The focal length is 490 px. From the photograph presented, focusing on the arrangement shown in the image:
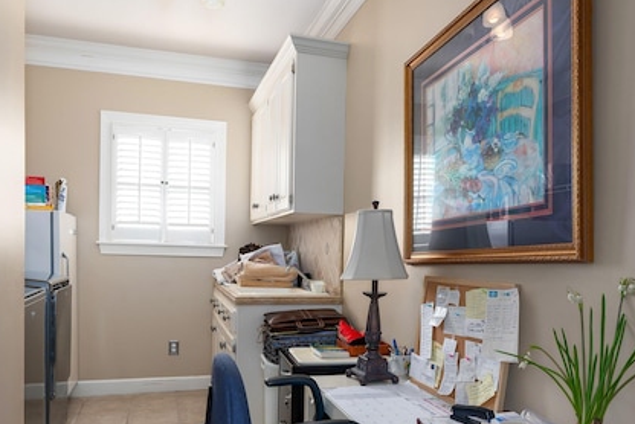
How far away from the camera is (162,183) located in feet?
14.0

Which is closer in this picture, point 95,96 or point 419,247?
point 419,247

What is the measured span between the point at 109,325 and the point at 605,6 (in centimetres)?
399

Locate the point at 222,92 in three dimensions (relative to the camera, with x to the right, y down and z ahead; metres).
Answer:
(-0.83, -1.03, 4.42)

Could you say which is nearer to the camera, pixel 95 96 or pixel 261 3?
pixel 261 3

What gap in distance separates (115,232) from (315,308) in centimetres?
211

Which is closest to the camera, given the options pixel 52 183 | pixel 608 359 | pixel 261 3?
pixel 608 359

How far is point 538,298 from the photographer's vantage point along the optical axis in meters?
1.42

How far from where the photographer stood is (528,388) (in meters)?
1.42

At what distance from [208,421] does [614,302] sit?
1166 millimetres

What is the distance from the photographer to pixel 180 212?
4.29m

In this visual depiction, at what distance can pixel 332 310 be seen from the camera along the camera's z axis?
9.38 feet

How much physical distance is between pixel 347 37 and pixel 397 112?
980 millimetres

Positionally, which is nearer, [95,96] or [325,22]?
[325,22]

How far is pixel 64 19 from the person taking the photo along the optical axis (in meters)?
3.62

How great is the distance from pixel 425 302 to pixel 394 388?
1.18 feet

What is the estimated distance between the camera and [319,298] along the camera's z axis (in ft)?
9.71

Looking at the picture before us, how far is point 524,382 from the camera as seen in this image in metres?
1.44

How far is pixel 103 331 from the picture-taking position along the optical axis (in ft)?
13.2

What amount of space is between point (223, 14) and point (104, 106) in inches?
54.6

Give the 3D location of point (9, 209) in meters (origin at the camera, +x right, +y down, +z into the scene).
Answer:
(-1.14, 0.00, 1.84)

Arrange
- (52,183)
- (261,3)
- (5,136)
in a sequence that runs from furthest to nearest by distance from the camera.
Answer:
(52,183) → (261,3) → (5,136)

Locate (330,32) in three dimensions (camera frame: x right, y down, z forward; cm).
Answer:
(9, -119, 340)
